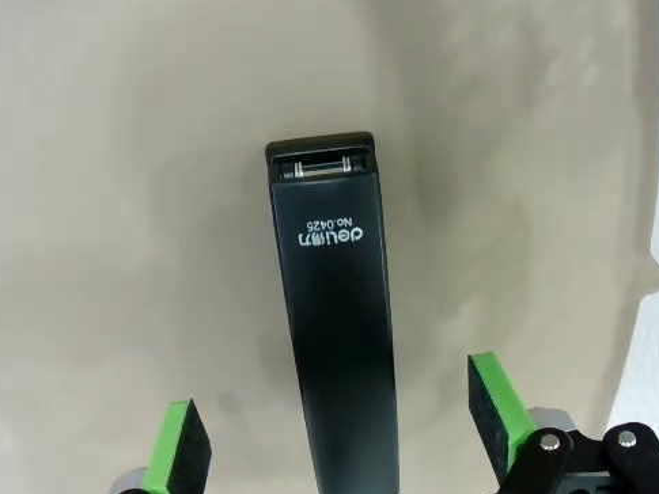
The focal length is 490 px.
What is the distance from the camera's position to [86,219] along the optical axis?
155 millimetres

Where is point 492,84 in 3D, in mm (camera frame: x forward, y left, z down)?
(142, -51, -50)

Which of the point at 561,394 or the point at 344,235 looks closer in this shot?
the point at 344,235

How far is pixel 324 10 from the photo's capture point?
12.9cm

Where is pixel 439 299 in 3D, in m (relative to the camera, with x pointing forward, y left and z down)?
(0.180, -0.041, 0.019)

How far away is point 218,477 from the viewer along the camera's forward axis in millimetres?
226

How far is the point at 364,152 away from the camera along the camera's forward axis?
0.128 m

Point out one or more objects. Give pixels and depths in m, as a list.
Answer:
- stapler (336, 360): 0.133 m

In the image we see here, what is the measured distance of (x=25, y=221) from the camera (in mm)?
153

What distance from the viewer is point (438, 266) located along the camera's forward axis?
0.173 m

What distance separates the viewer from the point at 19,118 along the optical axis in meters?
0.135

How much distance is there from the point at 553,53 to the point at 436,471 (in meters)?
0.203

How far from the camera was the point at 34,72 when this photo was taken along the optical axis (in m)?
0.129

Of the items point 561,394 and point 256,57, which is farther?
point 561,394

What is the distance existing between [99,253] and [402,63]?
12.0 cm

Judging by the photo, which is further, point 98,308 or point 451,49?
point 98,308

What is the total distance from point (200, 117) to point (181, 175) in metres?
0.020

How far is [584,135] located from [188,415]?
0.508 feet
